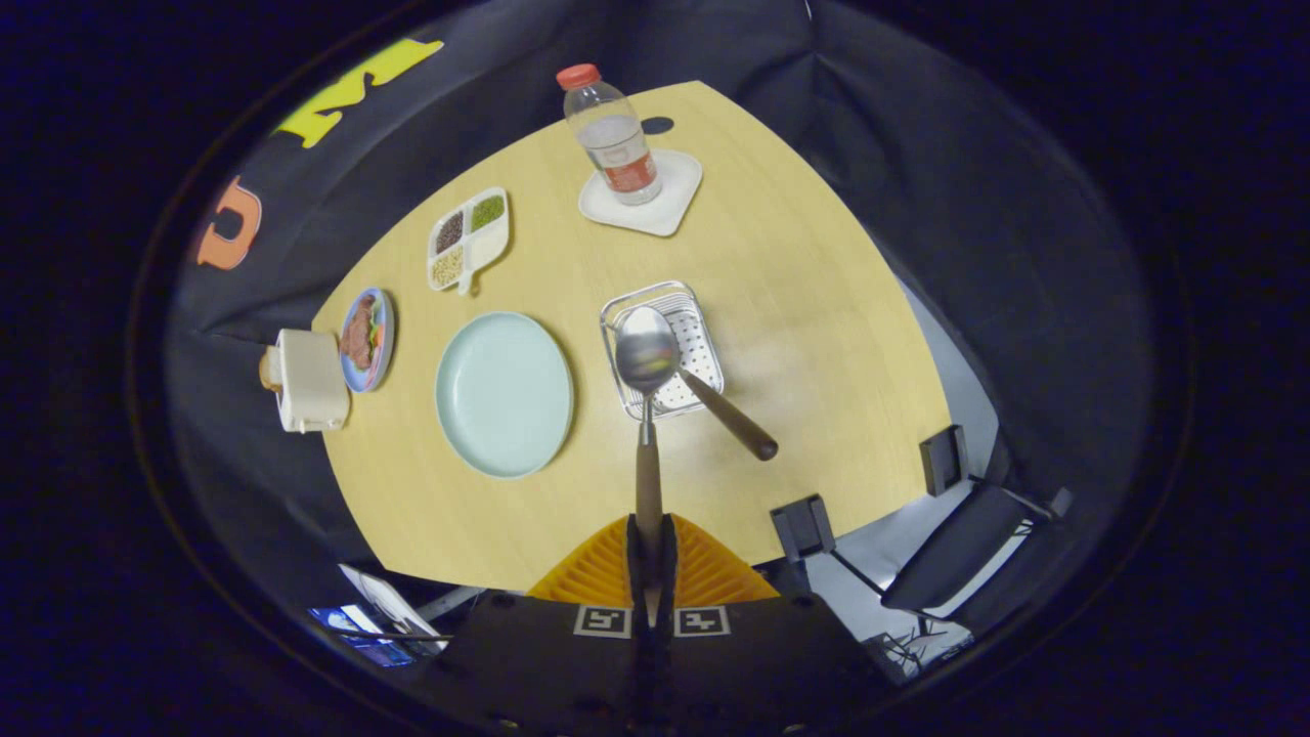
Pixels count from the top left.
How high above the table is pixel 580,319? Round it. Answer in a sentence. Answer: Relative to the table, the height of pixel 580,319 is 0 in.
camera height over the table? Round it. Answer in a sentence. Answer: The camera is 12 in above the table.
